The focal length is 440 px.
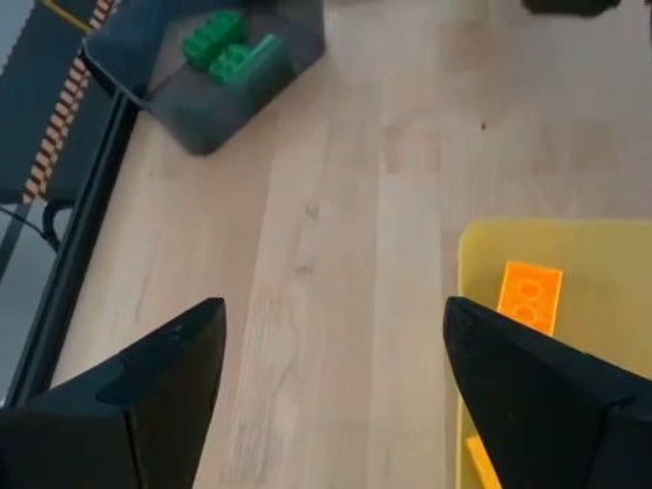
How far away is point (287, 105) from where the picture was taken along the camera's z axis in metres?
0.403

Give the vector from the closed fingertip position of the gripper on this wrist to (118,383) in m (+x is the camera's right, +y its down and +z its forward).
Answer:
(-0.033, 0.000, -0.047)

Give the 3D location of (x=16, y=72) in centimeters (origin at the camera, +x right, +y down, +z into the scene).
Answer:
(-136.3, -75.9, 183.3)

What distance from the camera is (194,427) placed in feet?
0.271

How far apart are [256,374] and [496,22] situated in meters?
0.359

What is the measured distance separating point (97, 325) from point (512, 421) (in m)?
0.343

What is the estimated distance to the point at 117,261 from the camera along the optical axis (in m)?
0.365

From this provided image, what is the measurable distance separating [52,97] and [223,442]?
6.228ft

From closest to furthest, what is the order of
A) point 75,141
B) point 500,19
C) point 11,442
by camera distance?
point 11,442 < point 500,19 < point 75,141

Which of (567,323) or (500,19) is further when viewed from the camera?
(500,19)

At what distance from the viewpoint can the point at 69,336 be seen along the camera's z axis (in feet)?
1.123

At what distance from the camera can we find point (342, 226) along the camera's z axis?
341mm

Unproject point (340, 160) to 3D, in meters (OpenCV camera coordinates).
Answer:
(0.011, -0.069, 0.366)

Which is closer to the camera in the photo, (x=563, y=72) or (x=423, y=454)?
(x=423, y=454)

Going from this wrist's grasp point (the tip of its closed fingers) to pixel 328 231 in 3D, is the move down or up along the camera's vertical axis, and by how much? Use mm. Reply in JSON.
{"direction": "up", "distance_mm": 30}

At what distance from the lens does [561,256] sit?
0.272 metres

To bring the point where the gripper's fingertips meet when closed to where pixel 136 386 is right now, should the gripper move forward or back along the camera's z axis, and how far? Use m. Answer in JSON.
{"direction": "back", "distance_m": 0.048}

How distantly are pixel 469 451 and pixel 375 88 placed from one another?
0.291 m

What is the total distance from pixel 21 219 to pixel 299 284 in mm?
1554

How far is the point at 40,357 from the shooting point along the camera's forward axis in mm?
320

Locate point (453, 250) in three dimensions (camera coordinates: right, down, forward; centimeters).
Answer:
(8.8, 0.4, 31.6)

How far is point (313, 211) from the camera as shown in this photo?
350 mm

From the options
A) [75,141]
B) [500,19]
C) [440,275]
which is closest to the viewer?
[440,275]

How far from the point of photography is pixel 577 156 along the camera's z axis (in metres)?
0.328

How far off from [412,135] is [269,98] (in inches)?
5.36

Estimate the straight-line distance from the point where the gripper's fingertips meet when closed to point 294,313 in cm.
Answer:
21.2

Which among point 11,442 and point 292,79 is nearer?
point 11,442
